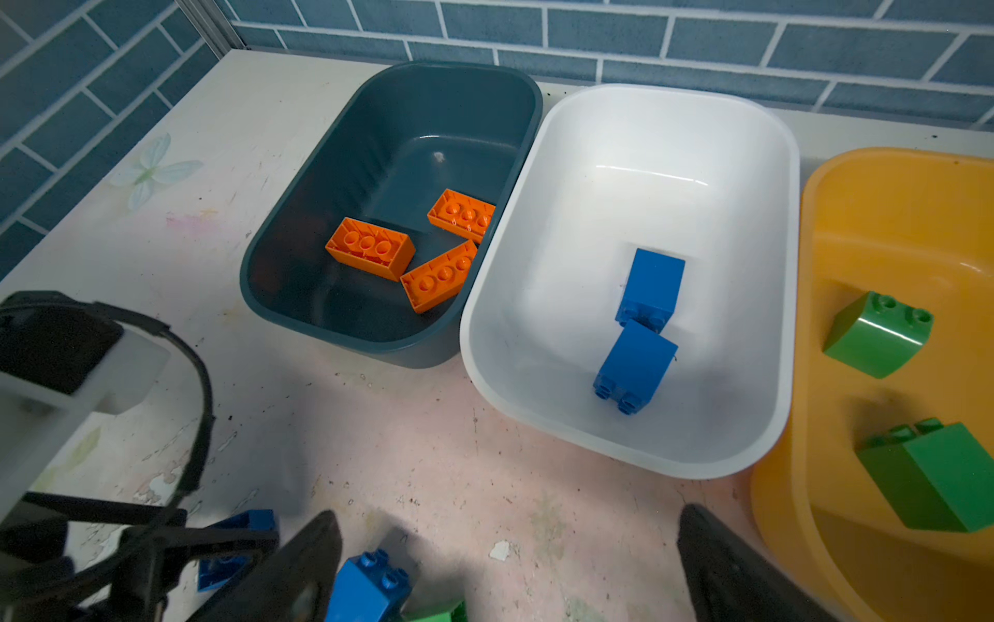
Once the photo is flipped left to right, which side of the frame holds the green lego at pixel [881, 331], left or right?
left
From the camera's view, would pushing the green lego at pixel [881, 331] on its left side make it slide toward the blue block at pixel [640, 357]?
no
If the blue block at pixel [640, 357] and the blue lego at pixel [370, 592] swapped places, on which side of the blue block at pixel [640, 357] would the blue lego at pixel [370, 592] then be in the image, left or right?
right
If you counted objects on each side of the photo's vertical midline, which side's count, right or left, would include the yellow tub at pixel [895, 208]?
right
